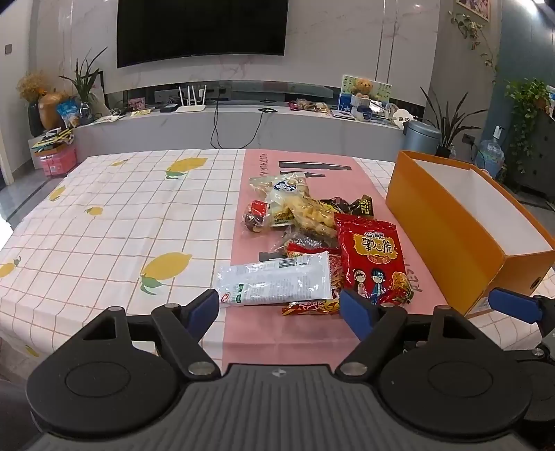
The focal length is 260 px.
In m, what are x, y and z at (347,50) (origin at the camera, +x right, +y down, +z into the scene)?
(0.484, -1.266, 1.438)

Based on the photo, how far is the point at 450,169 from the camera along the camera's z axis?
1.489 ft

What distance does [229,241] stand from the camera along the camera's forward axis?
378 millimetres

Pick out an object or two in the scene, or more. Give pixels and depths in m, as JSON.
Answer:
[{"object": "yellow puffed-snack bag", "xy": [298, 207], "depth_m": 0.317}, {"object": "grey bin", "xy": [421, 137], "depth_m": 1.380}, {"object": "wall TV", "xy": [203, 29], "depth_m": 1.251}, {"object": "open orange box", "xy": [465, 222], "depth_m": 0.244}, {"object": "low TV bench", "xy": [242, 121], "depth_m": 1.529}, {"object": "white packet", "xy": [277, 283], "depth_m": 0.260}]

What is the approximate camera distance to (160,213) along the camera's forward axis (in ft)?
1.40

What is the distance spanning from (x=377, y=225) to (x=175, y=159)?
1.774ft

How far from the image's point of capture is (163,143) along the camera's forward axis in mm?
1585

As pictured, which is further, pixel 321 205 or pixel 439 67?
pixel 439 67

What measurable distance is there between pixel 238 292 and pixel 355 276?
123 mm

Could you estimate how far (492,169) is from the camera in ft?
5.49

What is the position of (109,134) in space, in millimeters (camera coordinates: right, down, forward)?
(-1238, -715, 1495)

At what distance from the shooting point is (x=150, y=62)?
4.677 feet

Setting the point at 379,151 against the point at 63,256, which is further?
the point at 379,151

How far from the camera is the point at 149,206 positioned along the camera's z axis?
1.446 feet

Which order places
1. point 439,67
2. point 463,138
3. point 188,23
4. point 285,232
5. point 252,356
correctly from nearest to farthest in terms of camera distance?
point 252,356 → point 285,232 → point 188,23 → point 439,67 → point 463,138

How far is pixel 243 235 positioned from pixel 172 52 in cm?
168.3

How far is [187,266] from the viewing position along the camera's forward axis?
0.33m

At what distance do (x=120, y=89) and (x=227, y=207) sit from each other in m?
1.91
